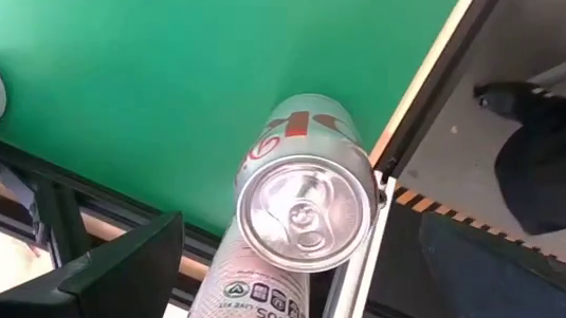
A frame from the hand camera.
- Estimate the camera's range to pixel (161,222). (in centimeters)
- It's about 9.3 centimeters away.
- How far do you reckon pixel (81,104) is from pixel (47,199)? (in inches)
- 3.2 inches
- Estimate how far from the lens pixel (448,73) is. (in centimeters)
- 25.0 centimeters, roughly.
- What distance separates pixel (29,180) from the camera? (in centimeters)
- Its depth is about 27.5 centimeters.
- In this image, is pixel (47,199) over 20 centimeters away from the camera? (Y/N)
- Y
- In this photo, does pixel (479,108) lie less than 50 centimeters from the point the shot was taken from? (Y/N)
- N
